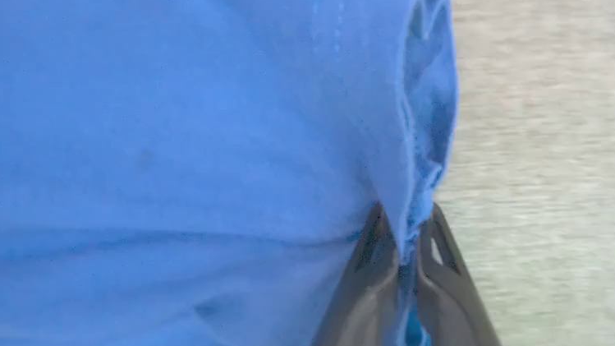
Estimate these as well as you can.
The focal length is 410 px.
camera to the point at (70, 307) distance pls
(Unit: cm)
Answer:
10.8 cm
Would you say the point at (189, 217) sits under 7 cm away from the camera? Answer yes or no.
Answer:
no
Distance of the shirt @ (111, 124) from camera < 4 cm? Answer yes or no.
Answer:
no
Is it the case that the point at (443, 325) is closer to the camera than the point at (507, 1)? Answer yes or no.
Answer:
yes
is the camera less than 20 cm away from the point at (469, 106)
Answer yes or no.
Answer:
yes
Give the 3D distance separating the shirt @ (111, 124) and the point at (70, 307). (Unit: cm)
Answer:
4.5 cm
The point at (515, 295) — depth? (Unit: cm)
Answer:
9.7 cm
